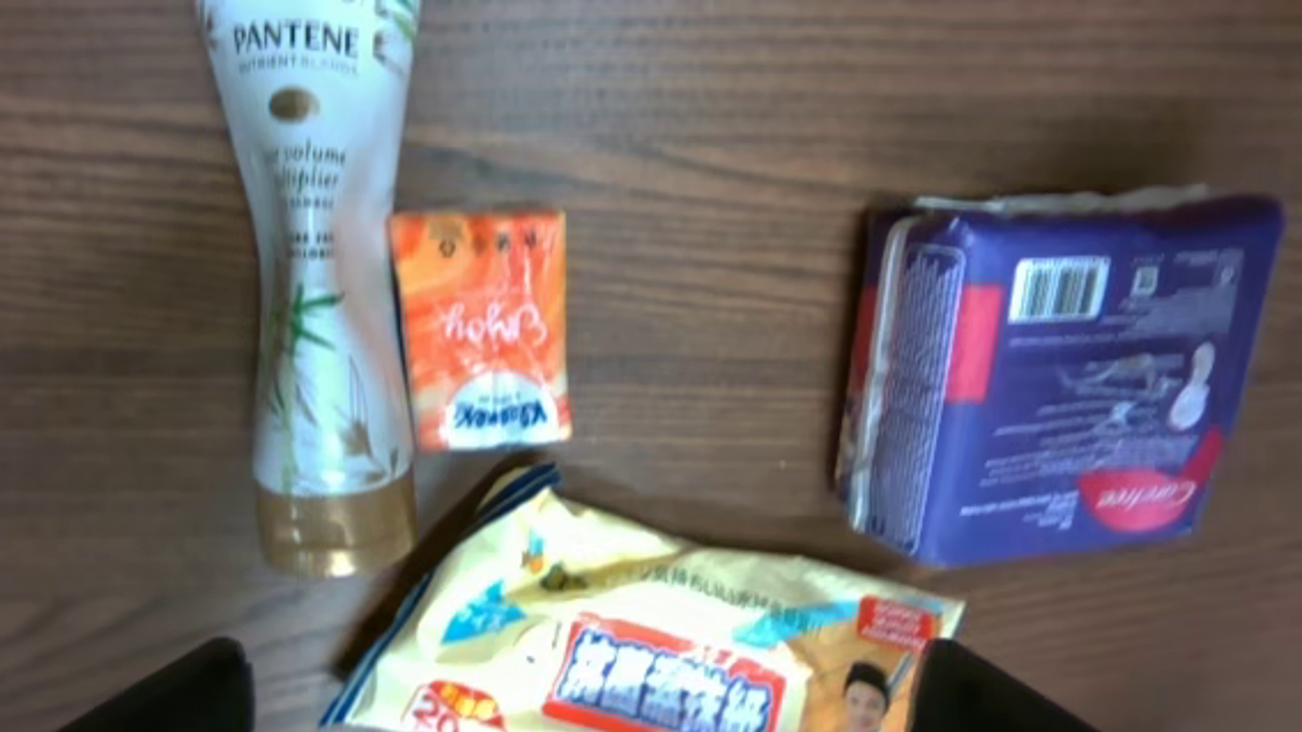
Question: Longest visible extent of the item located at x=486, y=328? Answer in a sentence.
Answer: Along its longest axis, the item located at x=486, y=328 measures 7.3 cm.

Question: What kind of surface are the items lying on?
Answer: A dark brown wood-grain surface

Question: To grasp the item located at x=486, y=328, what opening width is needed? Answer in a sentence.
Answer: For the item located at x=486, y=328, the width is 4.9 cm.

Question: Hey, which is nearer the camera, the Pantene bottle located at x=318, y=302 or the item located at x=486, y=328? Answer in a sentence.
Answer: Of the Pantene bottle located at x=318, y=302 and the item located at x=486, y=328, the camera is closer to the Pantene bottle.

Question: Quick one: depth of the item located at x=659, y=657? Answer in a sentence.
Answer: Relative to the camera, the item located at x=659, y=657 sits at a depth of 27.4 cm.

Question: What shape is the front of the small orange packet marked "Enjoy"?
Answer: Rectangular

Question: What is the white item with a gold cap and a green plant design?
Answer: A Pantene hair product bottle

